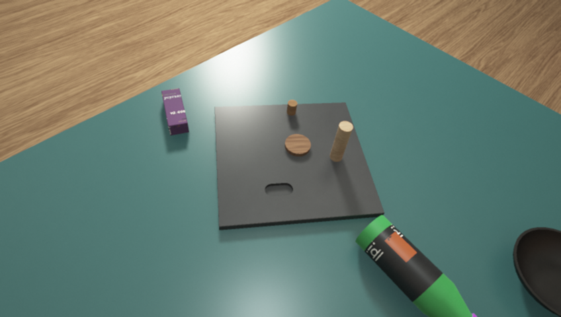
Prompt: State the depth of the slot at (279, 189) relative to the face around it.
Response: 0.5 centimeters

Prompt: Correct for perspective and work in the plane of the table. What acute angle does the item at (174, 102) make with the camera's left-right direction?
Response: 72 deg

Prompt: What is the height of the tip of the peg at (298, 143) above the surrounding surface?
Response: 0.7 centimeters

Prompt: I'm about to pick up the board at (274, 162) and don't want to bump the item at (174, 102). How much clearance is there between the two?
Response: 3.8 centimeters

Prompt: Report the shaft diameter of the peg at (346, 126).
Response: 1.8 centimeters

